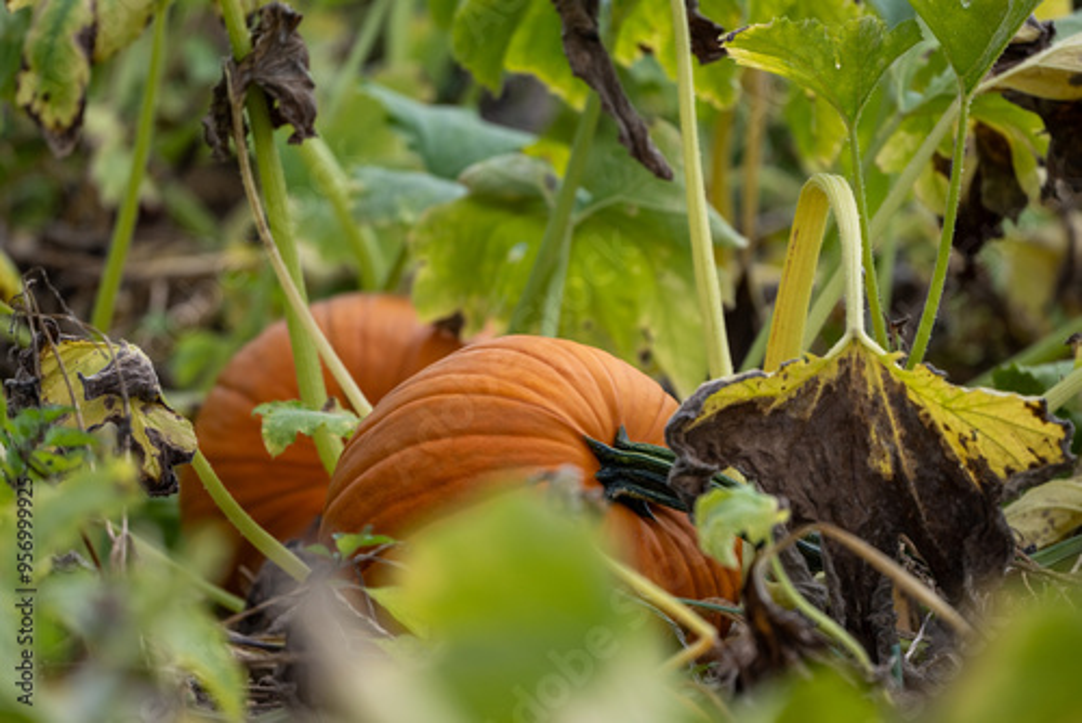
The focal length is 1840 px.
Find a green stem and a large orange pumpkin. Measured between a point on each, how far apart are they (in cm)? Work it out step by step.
Green stem: at (942, 241), depth: about 110.5 cm
Large orange pumpkin: at (516, 440), depth: about 110.7 cm
Offset in the image plane: about 28.3 cm
Depth offset = 110.7 - 110.5 = 0.2 cm
Total distance = sqrt(offset in the image plane^2 + depth offset^2) = sqrt(28.3^2 + 0.2^2) = 28.3 cm
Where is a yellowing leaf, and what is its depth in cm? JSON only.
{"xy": [875, 464], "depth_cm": 100.1}
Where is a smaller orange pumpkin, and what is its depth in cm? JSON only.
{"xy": [273, 377], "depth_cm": 148.1}
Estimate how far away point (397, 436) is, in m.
1.124
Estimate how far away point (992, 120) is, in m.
1.385
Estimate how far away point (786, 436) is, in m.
1.004
